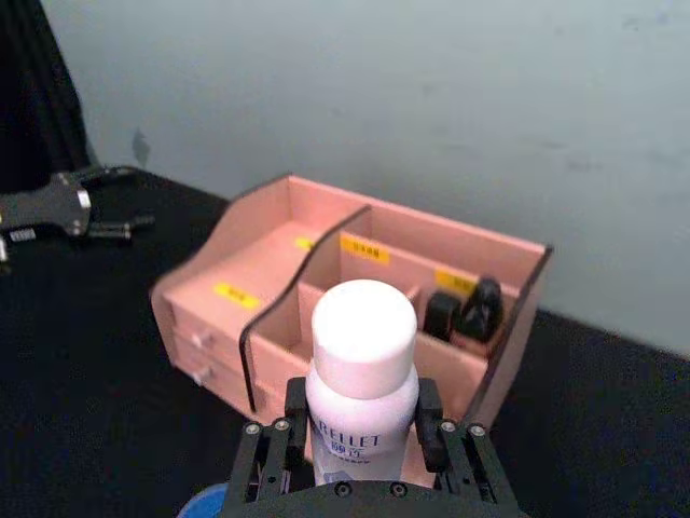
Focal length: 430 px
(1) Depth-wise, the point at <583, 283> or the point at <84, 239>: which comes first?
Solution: The point at <84, 239>
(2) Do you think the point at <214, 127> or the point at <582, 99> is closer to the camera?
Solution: The point at <582, 99>
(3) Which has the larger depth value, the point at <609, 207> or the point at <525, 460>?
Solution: The point at <609, 207>
